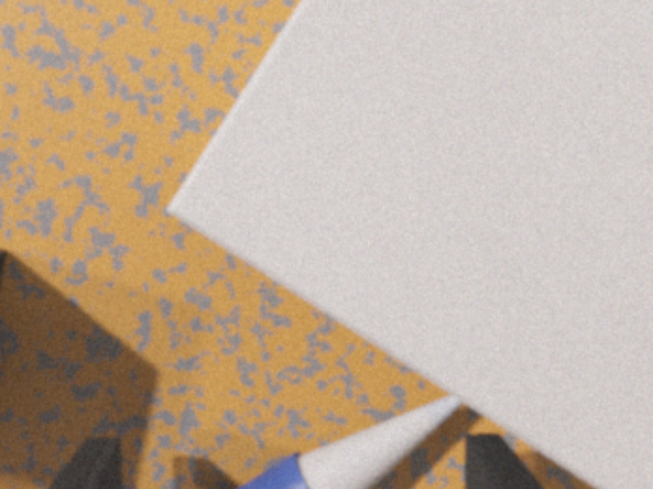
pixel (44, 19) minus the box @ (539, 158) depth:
0.046 m
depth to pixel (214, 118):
0.160 m
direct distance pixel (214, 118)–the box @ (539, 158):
0.070 m
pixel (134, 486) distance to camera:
0.170 m
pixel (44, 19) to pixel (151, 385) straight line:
0.073 m
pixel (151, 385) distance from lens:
0.167 m
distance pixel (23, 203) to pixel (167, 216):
0.028 m
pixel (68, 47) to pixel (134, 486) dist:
0.086 m
